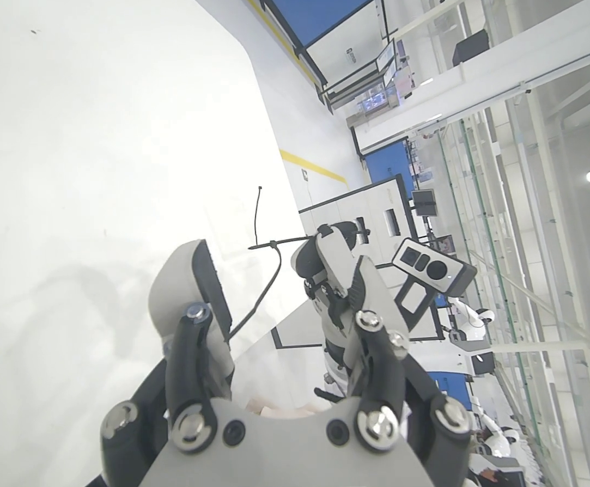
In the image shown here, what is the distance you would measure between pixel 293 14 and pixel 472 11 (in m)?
2.988

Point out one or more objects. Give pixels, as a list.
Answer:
- thin black zip tie (297,239)

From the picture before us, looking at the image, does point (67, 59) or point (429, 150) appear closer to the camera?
point (67, 59)

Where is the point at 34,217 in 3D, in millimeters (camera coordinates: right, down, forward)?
(-193, -20, 174)

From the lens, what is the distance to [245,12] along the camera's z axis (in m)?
1.937

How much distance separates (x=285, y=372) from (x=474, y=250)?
4.384m

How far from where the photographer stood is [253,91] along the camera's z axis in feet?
1.770

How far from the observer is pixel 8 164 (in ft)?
0.558

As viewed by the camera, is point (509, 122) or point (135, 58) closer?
point (135, 58)

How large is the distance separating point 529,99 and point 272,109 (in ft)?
12.463

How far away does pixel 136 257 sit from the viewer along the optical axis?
23.1 cm

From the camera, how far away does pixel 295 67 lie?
2.643 meters

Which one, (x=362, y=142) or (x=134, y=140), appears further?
(x=362, y=142)

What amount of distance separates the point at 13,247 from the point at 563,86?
16.416ft

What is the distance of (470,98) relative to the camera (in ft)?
10.258

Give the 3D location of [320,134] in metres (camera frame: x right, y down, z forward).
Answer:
(0.280, -1.216, 2.841)

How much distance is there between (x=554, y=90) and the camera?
3271mm

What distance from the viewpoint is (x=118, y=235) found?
222mm
